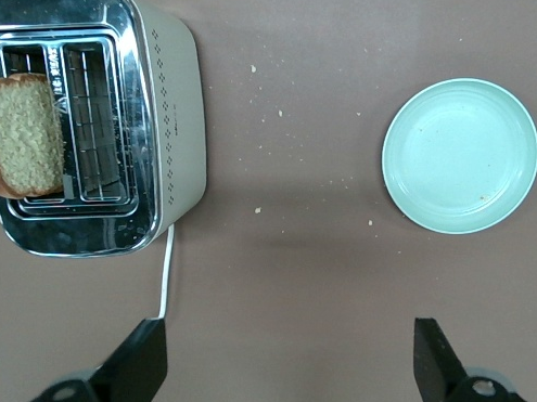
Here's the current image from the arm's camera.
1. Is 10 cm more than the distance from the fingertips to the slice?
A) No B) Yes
A)
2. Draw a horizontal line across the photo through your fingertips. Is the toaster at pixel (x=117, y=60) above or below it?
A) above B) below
A)
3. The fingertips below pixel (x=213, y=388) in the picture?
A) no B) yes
A)
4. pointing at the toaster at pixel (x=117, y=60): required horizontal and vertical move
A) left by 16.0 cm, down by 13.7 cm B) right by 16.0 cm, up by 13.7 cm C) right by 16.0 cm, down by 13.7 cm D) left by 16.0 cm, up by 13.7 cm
D)
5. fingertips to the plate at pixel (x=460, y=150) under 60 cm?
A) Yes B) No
A)
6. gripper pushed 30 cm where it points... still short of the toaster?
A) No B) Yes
A)
